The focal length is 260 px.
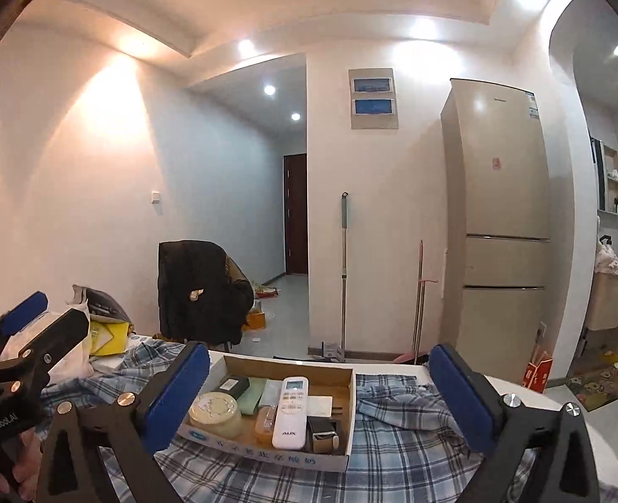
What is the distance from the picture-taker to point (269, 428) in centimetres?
27.4

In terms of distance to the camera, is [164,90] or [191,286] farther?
[164,90]

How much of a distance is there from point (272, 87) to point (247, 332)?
2512 mm

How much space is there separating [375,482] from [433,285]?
155.2cm

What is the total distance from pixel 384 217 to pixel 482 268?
0.738 metres

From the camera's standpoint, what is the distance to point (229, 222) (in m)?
3.001

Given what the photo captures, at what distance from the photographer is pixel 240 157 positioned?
124.23 inches

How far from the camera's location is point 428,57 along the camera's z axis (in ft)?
4.494

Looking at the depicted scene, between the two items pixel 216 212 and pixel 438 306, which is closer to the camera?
pixel 438 306

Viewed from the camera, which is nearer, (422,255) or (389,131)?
(422,255)

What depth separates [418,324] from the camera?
139.7cm

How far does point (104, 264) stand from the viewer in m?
1.402

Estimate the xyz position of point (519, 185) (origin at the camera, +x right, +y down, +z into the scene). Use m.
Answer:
(1.006, -0.338, 0.926)

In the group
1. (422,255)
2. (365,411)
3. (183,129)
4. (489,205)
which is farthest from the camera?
(183,129)

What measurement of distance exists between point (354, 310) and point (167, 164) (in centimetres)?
197.1

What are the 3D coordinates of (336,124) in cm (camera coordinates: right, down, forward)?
(18.7, -88.6, 165.1)

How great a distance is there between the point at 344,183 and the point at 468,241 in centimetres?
90.3

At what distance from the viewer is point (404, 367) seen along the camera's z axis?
1.493 ft

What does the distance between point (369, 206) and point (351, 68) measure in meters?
1.072

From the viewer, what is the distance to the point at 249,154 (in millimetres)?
3365

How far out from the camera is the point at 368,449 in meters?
0.255

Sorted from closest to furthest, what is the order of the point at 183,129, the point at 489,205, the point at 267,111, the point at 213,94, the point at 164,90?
the point at 489,205 → the point at 164,90 → the point at 183,129 → the point at 213,94 → the point at 267,111

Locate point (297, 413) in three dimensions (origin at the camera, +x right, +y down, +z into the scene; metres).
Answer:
(-0.017, 0.208, 0.291)
